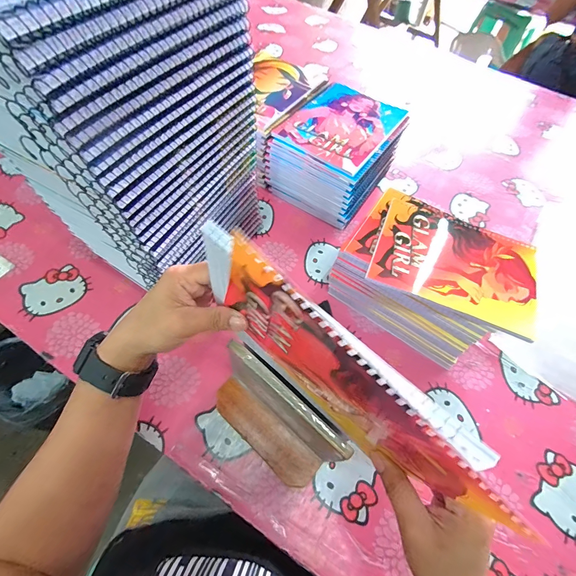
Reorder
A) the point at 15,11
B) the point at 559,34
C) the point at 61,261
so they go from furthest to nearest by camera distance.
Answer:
1. the point at 559,34
2. the point at 61,261
3. the point at 15,11

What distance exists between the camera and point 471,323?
0.372 m

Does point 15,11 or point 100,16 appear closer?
point 15,11

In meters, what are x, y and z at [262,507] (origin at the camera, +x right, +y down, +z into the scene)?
(-0.027, 0.239, 0.345)

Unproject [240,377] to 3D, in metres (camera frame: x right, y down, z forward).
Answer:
(-0.061, 0.114, 0.402)

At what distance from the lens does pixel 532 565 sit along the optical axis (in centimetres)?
33.2

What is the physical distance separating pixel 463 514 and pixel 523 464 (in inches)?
10.08

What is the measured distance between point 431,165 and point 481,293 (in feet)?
1.265

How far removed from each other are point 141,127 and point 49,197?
183mm

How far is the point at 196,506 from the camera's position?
414 mm

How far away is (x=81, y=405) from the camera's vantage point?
10.43 inches

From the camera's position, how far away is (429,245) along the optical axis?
1.356 ft

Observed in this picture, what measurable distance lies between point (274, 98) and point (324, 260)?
28.8 cm

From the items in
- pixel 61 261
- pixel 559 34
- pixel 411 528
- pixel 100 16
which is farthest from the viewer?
pixel 559 34

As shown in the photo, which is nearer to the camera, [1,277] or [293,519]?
[293,519]

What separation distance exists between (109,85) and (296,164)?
327mm

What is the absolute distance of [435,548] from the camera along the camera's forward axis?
0.206 meters

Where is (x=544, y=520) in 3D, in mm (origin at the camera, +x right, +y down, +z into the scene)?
(284, 257, 350)

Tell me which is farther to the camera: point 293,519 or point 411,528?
point 293,519

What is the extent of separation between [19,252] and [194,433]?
1.266ft

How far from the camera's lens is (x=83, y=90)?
7.35 inches

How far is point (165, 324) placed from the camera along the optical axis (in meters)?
0.250

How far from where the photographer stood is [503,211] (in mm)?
603
